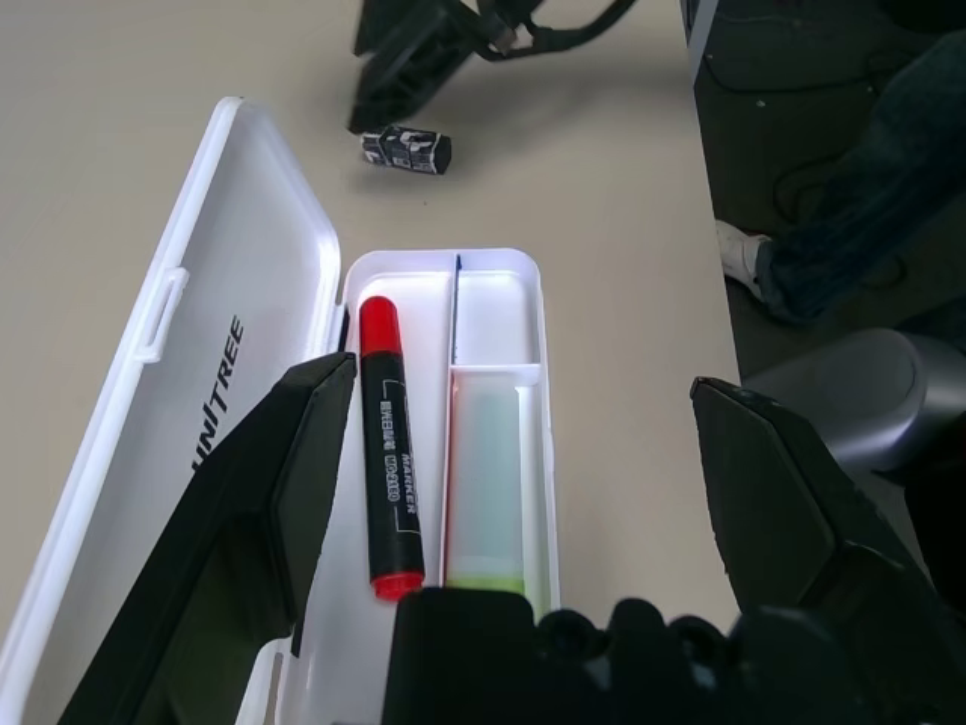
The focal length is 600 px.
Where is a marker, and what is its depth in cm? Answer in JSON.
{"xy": [397, 573], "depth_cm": 19.5}
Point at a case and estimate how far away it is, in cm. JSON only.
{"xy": [246, 257], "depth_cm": 20.3}
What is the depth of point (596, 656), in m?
0.060
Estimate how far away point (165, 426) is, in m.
0.157
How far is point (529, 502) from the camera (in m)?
0.216
